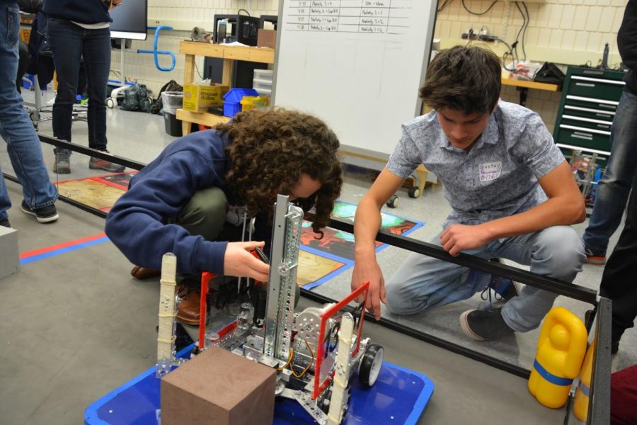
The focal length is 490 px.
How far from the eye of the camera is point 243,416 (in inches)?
30.7

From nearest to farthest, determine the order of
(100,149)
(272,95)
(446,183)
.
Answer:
(446,183)
(100,149)
(272,95)

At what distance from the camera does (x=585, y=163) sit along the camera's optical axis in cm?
289

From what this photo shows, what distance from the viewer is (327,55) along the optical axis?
3.03 meters

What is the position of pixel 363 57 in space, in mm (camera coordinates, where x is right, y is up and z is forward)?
(266, 921, 2883)

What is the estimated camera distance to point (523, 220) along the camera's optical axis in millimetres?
1217

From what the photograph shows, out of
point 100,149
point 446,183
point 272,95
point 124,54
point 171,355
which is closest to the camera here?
point 171,355

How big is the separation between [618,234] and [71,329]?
2.58 metres

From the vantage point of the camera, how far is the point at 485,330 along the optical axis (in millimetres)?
1397

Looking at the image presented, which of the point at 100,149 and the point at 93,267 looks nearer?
the point at 93,267

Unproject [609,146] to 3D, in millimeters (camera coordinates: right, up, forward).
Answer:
(1965, 446, 3281)

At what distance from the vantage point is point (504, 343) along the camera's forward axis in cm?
137

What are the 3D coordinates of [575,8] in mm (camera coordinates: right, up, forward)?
(1912, 1512, 3615)

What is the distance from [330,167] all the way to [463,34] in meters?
3.39

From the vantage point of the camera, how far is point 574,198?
1225 mm

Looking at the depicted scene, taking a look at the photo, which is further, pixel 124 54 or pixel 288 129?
pixel 124 54

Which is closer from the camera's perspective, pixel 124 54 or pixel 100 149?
pixel 100 149

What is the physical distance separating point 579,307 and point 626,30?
1.09 m

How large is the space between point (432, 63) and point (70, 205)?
1.71 m

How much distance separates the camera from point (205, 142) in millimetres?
1156

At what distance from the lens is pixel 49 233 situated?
1834 millimetres

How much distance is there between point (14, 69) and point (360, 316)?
152 cm

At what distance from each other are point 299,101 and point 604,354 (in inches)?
103
